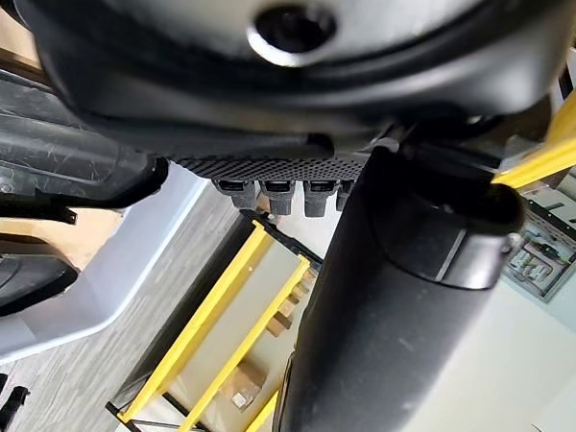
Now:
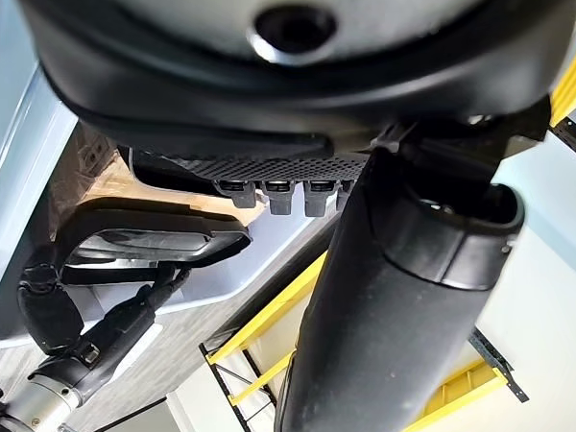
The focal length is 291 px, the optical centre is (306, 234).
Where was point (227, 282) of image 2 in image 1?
[95, 310]
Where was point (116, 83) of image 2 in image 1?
on the gripper
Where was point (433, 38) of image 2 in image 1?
on the gripper
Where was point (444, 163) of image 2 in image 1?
on the gripper
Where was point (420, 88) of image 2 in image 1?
on the gripper
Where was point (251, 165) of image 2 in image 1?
on the gripper
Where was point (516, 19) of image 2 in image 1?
on the gripper
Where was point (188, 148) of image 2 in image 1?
on the gripper
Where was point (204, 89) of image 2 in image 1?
on the gripper
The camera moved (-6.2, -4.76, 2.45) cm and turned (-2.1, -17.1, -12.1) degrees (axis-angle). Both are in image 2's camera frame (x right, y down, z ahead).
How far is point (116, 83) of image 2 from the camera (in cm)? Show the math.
In image 1: it moves with the camera, so can't triangulate
Depth by eye ≈ 5.0 cm
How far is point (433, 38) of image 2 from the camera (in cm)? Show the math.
In image 1: it moves with the camera, so can't triangulate
Depth by eye ≈ 4.5 cm
